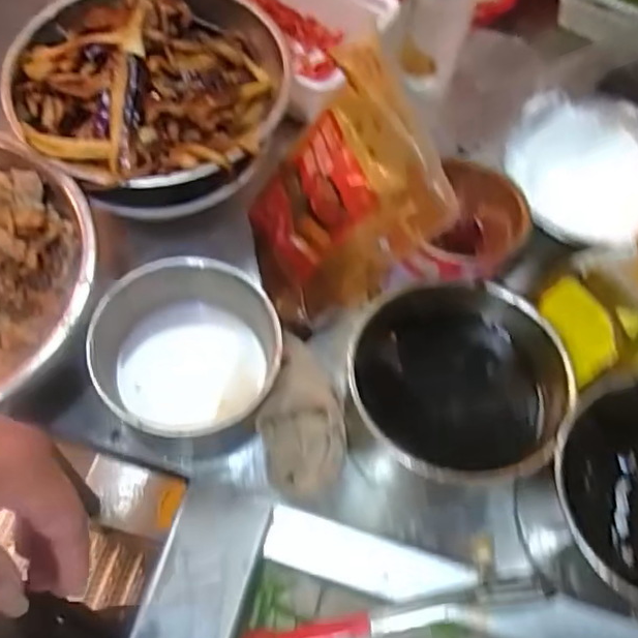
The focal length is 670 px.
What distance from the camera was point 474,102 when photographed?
2.495 feet

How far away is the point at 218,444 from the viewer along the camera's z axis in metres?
0.534

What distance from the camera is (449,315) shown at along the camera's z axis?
0.526 metres

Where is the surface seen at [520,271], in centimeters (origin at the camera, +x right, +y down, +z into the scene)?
(17.7, -4.1, 62.5)

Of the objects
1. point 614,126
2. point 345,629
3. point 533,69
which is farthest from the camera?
point 533,69

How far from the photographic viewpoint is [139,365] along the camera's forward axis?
56.6cm

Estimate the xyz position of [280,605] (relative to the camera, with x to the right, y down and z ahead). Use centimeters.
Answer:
(-3.1, 22.7, 51.7)

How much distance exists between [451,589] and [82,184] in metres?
0.418

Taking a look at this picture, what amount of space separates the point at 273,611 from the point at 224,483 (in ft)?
0.352

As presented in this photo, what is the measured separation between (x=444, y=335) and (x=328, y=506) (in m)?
0.162

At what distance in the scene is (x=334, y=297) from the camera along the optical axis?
548 mm

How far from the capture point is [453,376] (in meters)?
0.529

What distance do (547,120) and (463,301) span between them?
0.193 metres

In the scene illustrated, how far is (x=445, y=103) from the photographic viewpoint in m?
0.754

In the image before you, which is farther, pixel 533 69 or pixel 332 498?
pixel 533 69

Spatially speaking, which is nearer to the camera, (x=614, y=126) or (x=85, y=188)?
(x=85, y=188)

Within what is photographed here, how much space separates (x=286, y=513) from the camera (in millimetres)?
510

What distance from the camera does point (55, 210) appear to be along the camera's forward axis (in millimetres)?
543

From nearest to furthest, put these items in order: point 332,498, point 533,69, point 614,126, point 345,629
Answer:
point 345,629
point 332,498
point 614,126
point 533,69

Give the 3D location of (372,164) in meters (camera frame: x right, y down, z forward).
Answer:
(0.038, -0.114, 0.513)

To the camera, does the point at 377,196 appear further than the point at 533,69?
No

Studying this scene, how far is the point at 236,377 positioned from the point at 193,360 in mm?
39

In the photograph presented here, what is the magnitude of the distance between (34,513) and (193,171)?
12.31 inches
